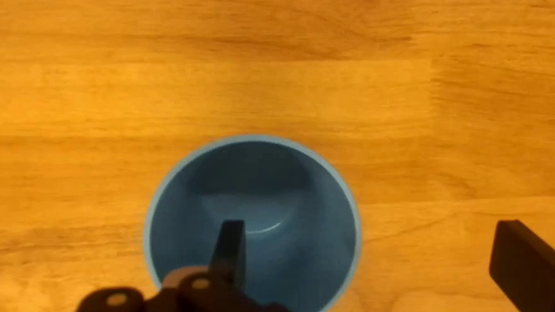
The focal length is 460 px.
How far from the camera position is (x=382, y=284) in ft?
0.82

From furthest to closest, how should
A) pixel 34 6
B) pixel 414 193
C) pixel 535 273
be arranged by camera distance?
1. pixel 414 193
2. pixel 34 6
3. pixel 535 273

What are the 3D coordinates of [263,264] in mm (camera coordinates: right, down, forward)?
(-7, 53, 222)

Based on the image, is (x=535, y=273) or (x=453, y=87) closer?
(x=535, y=273)

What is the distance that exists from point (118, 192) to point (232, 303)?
149mm

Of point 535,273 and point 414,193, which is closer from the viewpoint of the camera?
point 535,273

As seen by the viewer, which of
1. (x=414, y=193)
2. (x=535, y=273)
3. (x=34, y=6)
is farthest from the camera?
(x=414, y=193)

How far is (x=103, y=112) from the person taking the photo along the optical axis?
227 mm

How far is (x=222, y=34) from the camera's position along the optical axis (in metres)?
0.22

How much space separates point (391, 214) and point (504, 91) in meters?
0.09

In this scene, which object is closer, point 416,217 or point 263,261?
point 263,261

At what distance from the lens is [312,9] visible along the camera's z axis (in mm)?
223

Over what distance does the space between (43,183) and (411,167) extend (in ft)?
0.61

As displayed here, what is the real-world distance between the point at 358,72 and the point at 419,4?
0.04 metres

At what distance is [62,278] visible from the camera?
24.1 centimetres

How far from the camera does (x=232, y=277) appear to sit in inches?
4.79

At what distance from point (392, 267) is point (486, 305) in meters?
0.06

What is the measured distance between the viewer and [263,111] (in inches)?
9.07

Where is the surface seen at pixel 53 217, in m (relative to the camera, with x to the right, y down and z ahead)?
(-0.113, 0.031, 0.235)

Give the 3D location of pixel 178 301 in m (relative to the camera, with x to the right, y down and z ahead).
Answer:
(-0.024, 0.035, 0.110)

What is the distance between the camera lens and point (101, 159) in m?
0.23

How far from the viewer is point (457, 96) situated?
0.23 meters

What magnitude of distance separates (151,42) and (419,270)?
0.18 m
